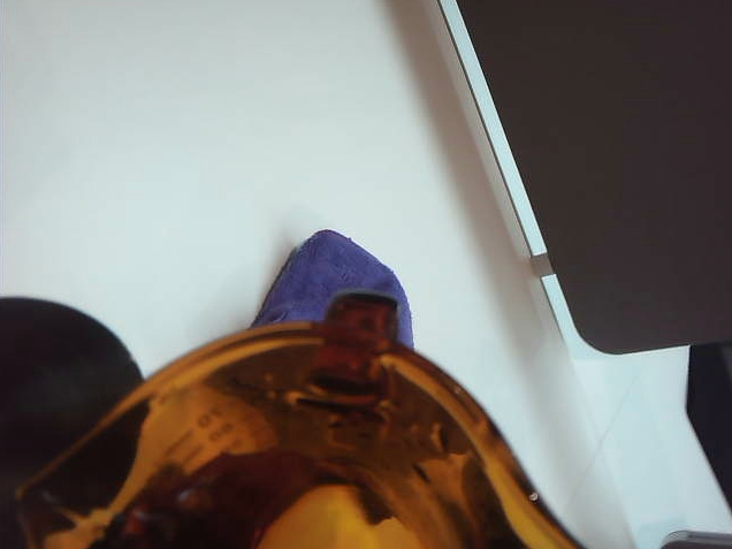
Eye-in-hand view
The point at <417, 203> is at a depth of 16.3 in.
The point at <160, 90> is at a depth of 10.6 in.
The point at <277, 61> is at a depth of 13.3 in.
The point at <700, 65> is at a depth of 15.7 in.
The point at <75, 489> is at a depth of 2.5 in.
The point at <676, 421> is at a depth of 30.3 in.
